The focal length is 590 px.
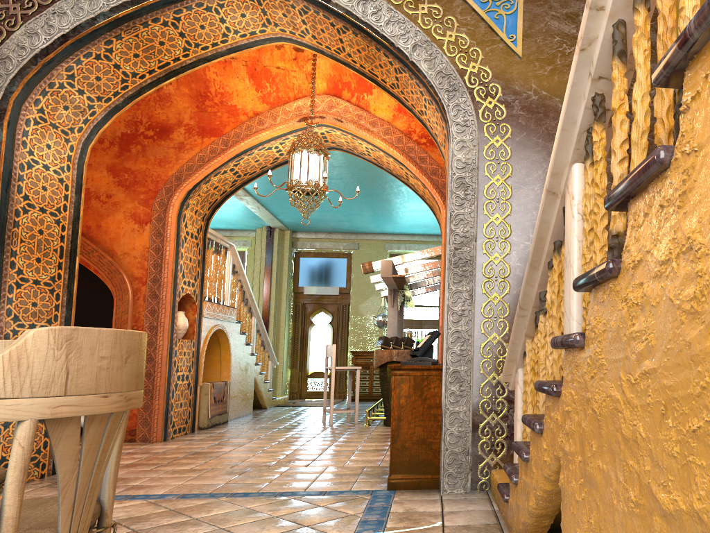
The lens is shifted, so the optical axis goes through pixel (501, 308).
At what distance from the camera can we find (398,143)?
830 centimetres

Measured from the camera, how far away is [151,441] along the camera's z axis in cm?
758

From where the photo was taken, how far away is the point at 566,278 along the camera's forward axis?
2536 mm

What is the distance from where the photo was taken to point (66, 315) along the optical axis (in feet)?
18.5

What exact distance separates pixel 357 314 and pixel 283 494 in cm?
1122

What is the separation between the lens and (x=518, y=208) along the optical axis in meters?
5.15

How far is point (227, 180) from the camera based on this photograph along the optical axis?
864cm

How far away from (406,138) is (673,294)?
7639mm

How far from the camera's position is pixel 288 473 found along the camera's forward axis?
18.4 feet

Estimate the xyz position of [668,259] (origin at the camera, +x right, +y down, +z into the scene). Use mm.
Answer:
(373, -109, 1298)

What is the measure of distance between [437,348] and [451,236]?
36.8 ft

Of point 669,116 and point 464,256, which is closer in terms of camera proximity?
point 669,116

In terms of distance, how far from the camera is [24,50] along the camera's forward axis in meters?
4.73

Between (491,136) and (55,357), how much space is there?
13.9 feet

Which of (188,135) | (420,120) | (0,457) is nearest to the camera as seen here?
(0,457)

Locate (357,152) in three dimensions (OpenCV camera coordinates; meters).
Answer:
(-2.21, -2.42, 9.13)

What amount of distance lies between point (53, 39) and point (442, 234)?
5.22 meters

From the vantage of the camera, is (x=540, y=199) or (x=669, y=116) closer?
(x=669, y=116)

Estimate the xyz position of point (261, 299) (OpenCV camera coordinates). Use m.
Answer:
(-5.99, -0.24, 14.95)

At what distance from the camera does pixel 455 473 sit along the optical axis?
190 inches

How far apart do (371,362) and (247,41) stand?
999cm

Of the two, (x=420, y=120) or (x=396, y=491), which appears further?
(x=420, y=120)

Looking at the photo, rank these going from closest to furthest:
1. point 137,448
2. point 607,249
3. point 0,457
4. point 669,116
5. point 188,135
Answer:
point 669,116 → point 607,249 → point 0,457 → point 137,448 → point 188,135
